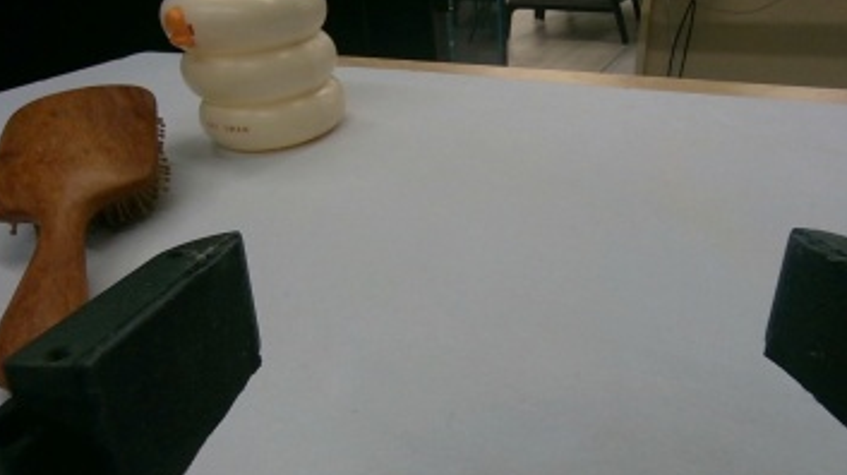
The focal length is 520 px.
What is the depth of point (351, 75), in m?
0.50
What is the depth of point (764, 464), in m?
0.15
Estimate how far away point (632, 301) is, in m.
0.21
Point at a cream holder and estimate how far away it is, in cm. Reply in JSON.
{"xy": [243, 22], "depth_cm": 31.0}
